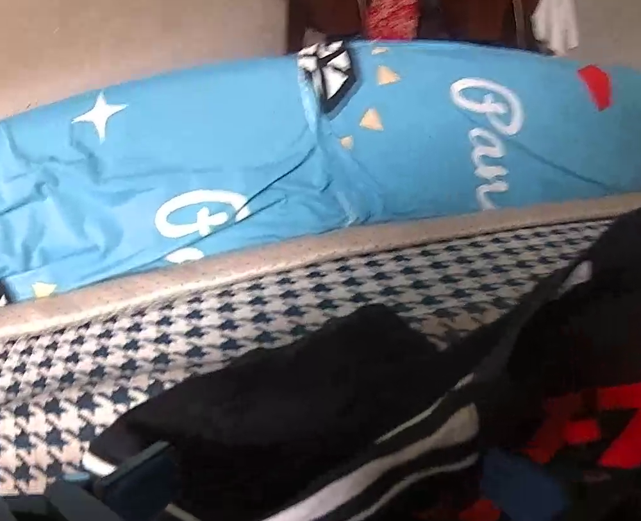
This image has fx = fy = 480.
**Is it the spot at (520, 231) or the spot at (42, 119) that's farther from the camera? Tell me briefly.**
the spot at (520, 231)

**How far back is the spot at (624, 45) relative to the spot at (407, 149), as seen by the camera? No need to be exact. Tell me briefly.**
Around 159 centimetres, I think.

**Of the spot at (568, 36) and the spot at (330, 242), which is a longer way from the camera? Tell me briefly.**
The spot at (568, 36).

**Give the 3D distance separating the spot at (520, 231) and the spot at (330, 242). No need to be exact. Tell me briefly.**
19 centimetres or so.

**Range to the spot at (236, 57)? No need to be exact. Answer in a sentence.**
It's 138 centimetres away.

